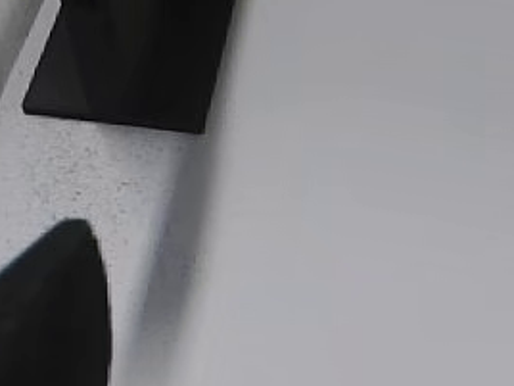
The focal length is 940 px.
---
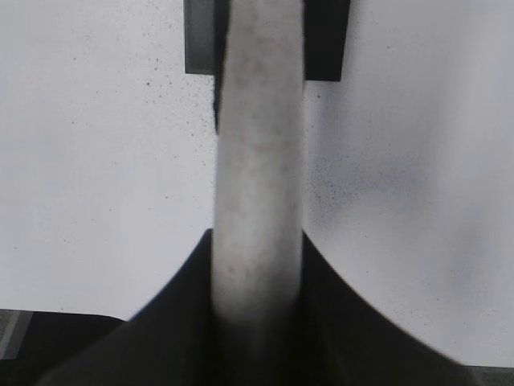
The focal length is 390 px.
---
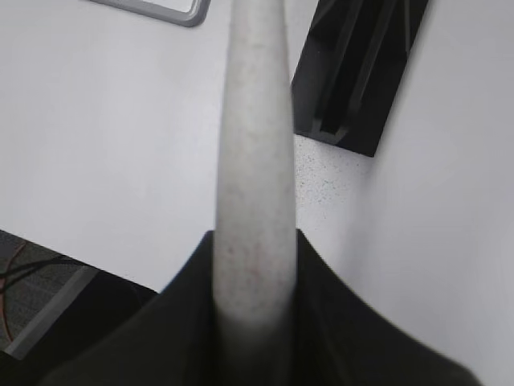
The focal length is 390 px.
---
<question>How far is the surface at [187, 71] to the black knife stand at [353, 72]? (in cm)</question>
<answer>18</answer>
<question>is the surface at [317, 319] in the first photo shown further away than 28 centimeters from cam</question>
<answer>yes</answer>
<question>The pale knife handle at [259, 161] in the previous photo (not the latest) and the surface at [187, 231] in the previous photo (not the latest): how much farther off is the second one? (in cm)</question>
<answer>15</answer>
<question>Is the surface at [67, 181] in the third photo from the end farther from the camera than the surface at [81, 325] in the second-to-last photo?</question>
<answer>yes</answer>
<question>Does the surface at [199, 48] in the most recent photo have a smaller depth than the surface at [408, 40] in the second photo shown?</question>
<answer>no</answer>
